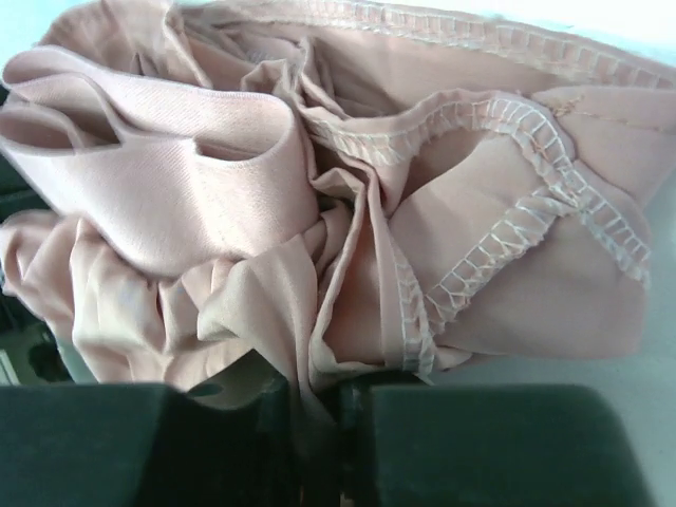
Query: closest to cam between the surface at [340, 87] and the surface at [439, 306]? Reply in plain English.
Result: The nearer one is the surface at [439, 306].
Query: Tell which is farther away: the surface at [137, 182] or the surface at [551, 115]. Reply in plain English.
Result: That would be the surface at [137, 182].
Query: From this vantage point, how far off is the surface at [390, 44]? No need to be exact. Reply in plain English.
Result: I'd estimate 11 cm.
Query: What's the z-distance of the surface at [561, 42] from the camera? No need to be exact. Reply in plain English.
Result: Maybe 8 cm.
